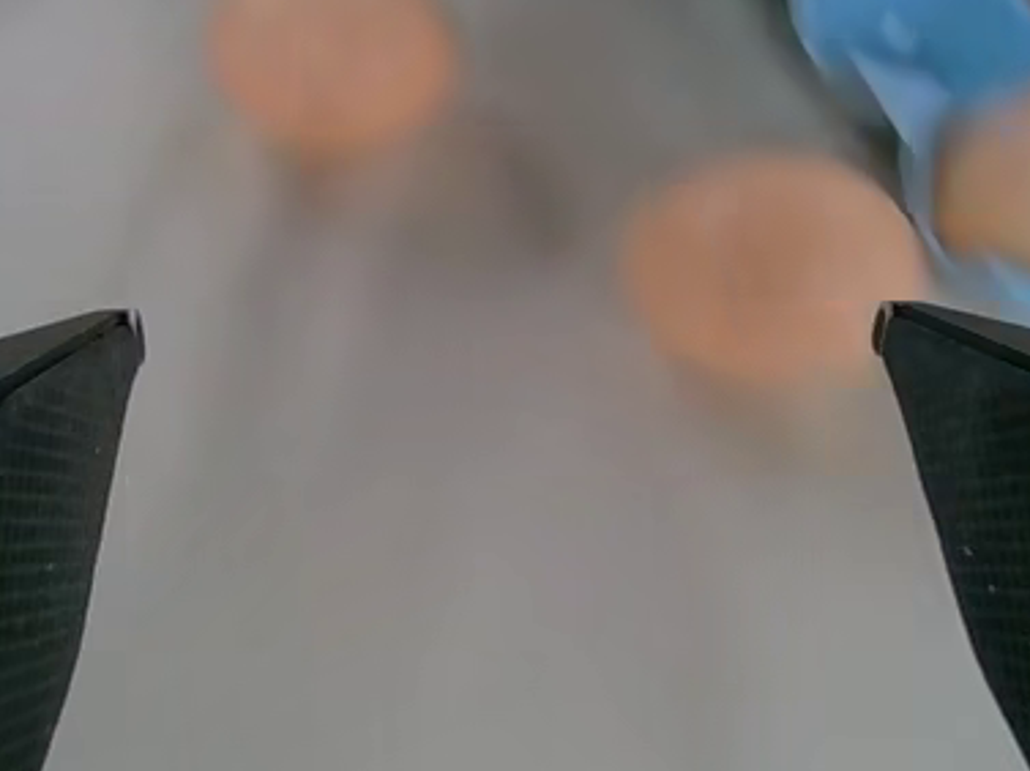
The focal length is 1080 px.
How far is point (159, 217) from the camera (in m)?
0.22
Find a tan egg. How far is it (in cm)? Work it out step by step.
Position in the image: (331, 53)
Endpoints: (222, 89), (443, 15)
Apparent size = √((443 − 222)² + (89 − 15)²) = 233 px
Actual size ≈ 4.7 cm
Depth = focal length × actual size / apparent size = 1080 × 4.7 / 233 = 21.8 cm
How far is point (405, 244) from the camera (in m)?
0.22
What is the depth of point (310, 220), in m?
0.22
